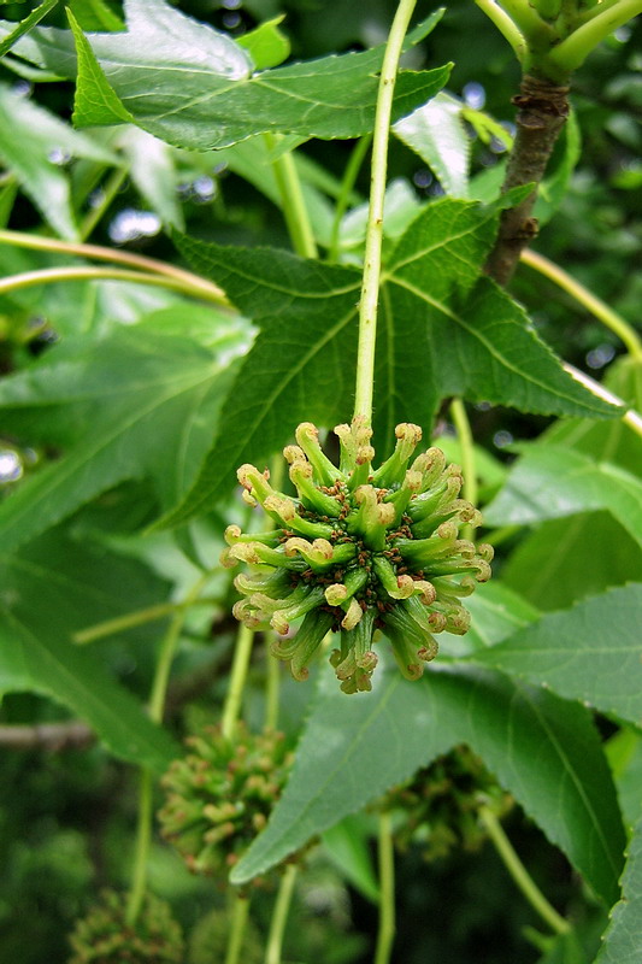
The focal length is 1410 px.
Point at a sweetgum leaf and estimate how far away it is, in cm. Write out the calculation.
Location: (411, 340)
Edge pixels: (241, 369), (526, 318)
Apparent span = √((526 − 241)² + (369 − 318)²) = 290 px
True span ≈ 4.1 cm
Depth = focal length × true span ÷ apparent span = 1410 × 4.1 ÷ 290 = 19.9 cm
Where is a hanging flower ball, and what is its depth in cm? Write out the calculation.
Location: (359, 553)
Edge pixels: (234, 613), (463, 500)
Apparent span = √((463 − 234)² + (613 − 500)²) = 255 px
True span ≈ 2.9 cm
Depth = focal length × true span ÷ apparent span = 1410 × 2.9 ÷ 255 = 16.0 cm
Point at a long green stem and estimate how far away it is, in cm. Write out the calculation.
Location: (146, 775)
Edge pixels: (131, 922), (180, 611)
Apparent span = √((180 − 131)² + (922 − 611)²) = 315 px
True span ≈ 5.7 cm
Depth = focal length × true span ÷ apparent span = 1410 × 5.7 ÷ 315 = 25.5 cm
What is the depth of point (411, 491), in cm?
16.0
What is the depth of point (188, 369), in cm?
26.5
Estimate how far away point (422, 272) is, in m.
0.20
